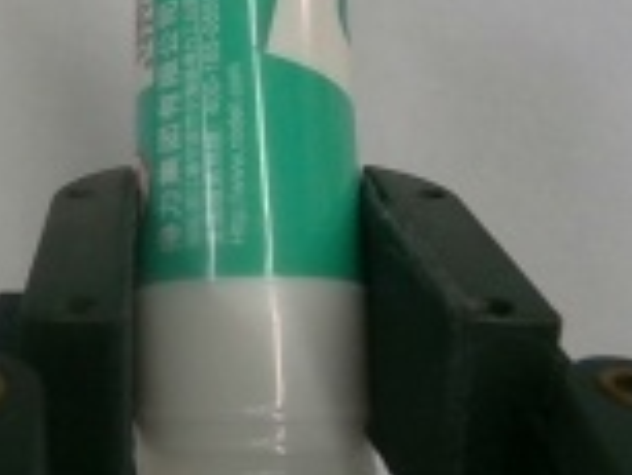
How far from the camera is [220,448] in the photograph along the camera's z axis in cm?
8.0

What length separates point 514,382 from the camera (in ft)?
0.246

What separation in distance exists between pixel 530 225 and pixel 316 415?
11.1cm

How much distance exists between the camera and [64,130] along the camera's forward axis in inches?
7.11

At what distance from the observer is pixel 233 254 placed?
3.24 inches

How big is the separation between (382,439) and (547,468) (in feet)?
0.053

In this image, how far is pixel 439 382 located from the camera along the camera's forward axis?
0.249ft

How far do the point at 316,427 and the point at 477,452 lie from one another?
0.014m

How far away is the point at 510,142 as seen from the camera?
0.618ft

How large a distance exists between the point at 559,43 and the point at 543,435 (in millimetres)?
137

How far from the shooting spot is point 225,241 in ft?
0.270

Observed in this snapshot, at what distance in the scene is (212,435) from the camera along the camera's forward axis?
0.263 feet

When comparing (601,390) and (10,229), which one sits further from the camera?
(10,229)

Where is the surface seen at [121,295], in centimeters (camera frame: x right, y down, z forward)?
(-1.6, 0.5, 7.2)

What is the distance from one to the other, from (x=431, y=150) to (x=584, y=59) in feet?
0.127

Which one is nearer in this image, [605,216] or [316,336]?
[316,336]

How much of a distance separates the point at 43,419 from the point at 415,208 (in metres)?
0.042

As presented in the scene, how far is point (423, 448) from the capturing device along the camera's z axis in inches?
3.12

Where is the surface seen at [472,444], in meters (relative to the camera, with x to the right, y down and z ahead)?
(0.012, 0.016, 0.076)

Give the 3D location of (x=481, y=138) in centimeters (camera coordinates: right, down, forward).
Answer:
(3.2, -2.0, 18.8)
